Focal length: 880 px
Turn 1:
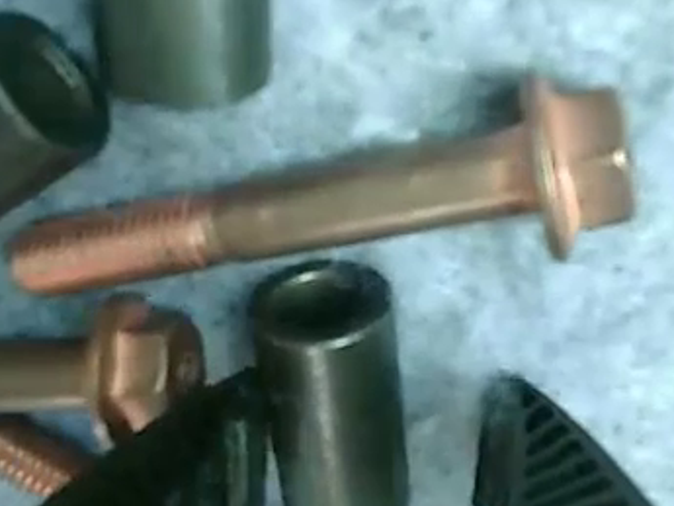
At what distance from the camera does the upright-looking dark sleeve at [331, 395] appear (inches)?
4.1 inches.

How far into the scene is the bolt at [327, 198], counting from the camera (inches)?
3.8 inches.

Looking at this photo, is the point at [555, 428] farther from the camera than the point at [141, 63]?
Yes.

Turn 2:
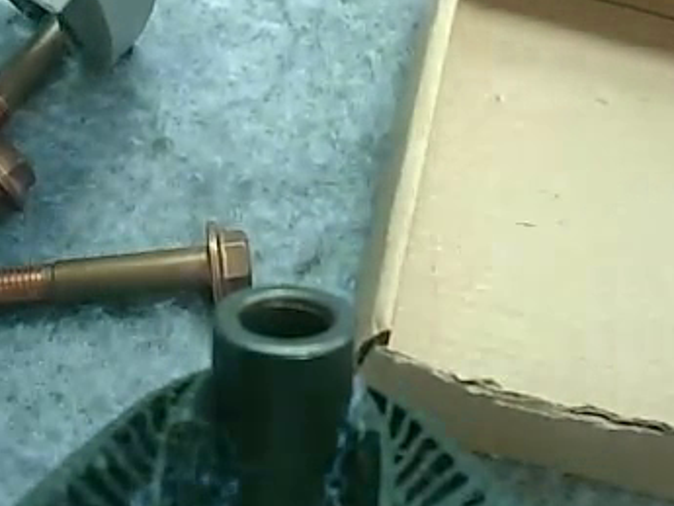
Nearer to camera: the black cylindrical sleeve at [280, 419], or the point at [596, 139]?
The black cylindrical sleeve at [280, 419].

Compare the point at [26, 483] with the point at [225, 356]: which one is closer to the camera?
The point at [225, 356].

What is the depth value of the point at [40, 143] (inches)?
8.9 inches.

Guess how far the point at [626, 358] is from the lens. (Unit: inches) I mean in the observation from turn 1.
4.6 inches.

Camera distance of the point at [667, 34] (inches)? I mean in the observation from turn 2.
10.8 inches.

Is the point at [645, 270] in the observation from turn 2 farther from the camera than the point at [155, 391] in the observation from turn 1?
Yes.

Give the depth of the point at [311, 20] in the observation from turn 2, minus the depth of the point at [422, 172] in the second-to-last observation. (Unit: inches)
6.4 inches.

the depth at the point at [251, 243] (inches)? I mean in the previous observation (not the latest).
4.0 inches.

